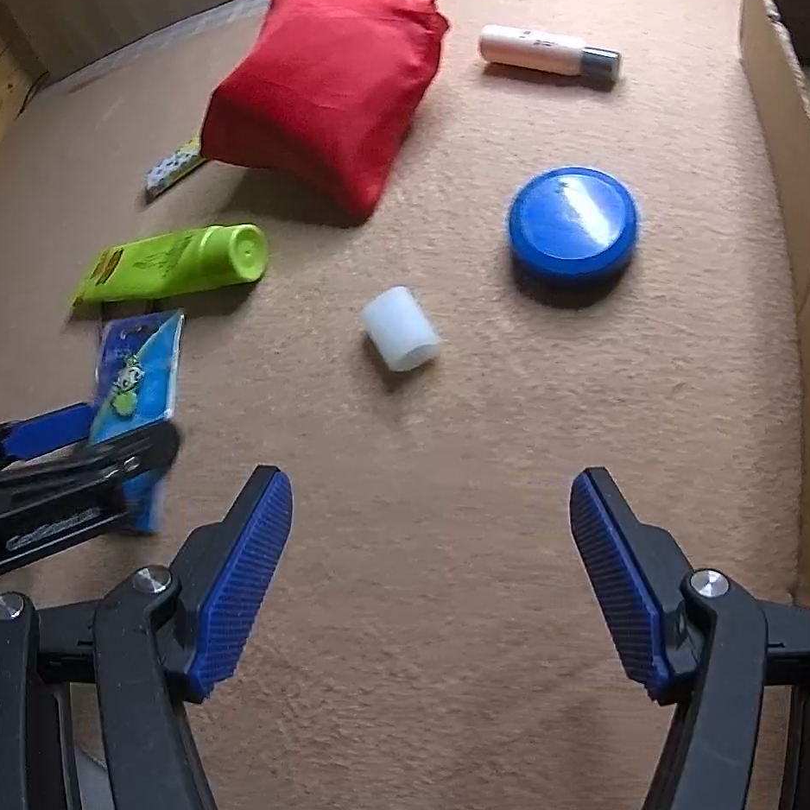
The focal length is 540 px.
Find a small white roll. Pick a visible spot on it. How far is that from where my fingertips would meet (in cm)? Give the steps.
Where the fingertips would meet: pixel (433, 485), depth: about 12.9 cm
Small white roll: pixel (400, 331), depth: about 19.4 cm
Ahead = object depth - fingertip depth = 19.4 - 12.9 = 6.5 cm
Right of the fingertips: about -1.2 cm
Down from the fingertips: about -3.9 cm
Straight-line distance = sqrt(ahead^2 + right^2 + down^2) = sqrt(6.5^2 + (-1.2)^2 + (-3.9)^2) = 7.7 cm
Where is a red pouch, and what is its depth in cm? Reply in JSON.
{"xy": [331, 85], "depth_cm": 22.0}
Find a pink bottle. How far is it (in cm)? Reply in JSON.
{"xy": [547, 54], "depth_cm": 22.8}
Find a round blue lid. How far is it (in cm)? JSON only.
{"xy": [572, 236], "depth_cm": 18.5}
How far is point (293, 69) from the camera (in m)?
0.22
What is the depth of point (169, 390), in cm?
23.2
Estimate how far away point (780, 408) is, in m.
0.15
